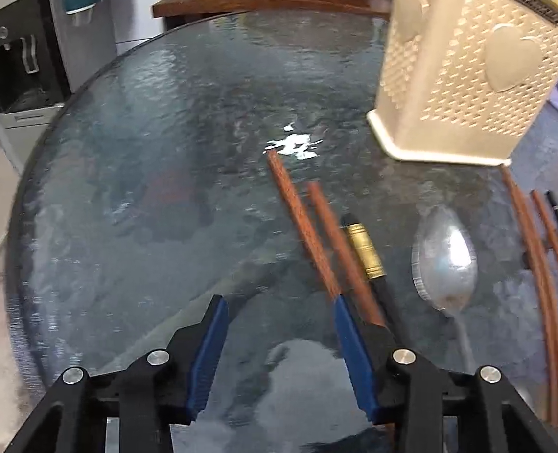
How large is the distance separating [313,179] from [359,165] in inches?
1.47

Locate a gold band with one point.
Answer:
(364, 248)

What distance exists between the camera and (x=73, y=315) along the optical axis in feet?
0.406

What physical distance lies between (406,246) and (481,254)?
0.182 ft

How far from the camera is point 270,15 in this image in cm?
42.8

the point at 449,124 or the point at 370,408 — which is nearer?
the point at 370,408

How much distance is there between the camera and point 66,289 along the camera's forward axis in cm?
13.2

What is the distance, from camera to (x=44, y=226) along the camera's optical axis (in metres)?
0.154

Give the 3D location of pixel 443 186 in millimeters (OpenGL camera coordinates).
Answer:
(116, 28, -189)

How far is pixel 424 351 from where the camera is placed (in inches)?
4.81

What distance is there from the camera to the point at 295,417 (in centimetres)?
10.6

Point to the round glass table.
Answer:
[166,168]

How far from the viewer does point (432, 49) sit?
13.1 centimetres

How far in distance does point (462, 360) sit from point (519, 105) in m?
0.182

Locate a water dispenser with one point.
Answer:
(14, 56)

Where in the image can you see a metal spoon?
(447, 261)

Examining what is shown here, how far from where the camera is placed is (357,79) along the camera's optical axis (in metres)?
0.277

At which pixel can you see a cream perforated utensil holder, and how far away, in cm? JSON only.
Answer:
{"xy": [470, 56], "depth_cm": 12.8}

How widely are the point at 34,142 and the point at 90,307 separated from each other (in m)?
0.845

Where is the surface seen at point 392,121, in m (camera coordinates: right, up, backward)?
(0.081, 0.075, -0.196)

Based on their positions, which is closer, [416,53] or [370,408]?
[370,408]

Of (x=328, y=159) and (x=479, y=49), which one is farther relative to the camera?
(x=328, y=159)
